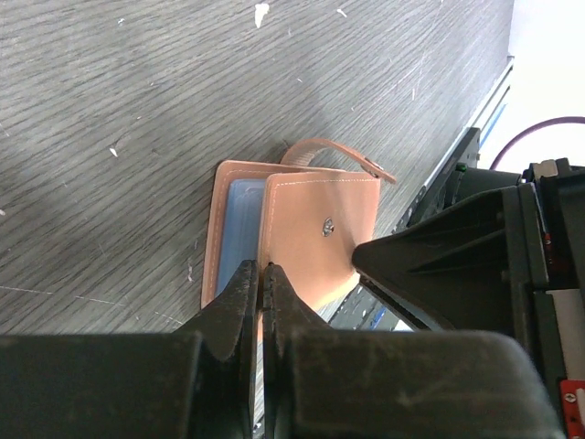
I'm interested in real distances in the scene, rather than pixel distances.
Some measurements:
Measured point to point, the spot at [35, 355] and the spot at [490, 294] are fifteen centimetres apart.
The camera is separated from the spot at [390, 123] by twenty-eight centimetres.
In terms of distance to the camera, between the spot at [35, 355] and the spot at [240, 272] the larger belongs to the spot at [240, 272].
